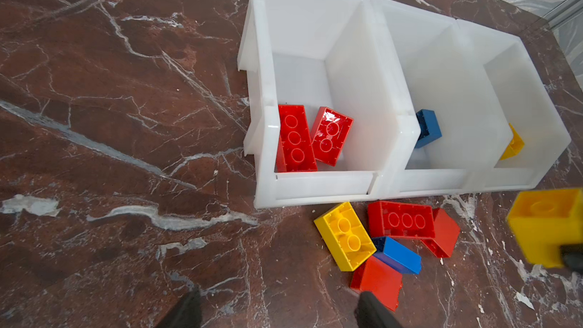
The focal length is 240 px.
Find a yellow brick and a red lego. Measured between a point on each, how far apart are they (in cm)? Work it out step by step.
Yellow brick: pixel (340, 228), depth ≈ 21.9 cm
Red lego: pixel (331, 128), depth ≈ 24.6 cm
Difference across the image ≈ 8.9 cm
Depth difference = 24.6 - 21.9 = 2.7 cm
Distance = √(difference across the image² + depth difference²) = √(8.9² + 2.7²) = 9.3 cm
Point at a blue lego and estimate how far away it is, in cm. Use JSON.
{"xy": [393, 253], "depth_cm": 21.0}
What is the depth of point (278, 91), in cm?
26.3
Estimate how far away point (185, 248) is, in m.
0.19
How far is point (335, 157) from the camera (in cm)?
24.5
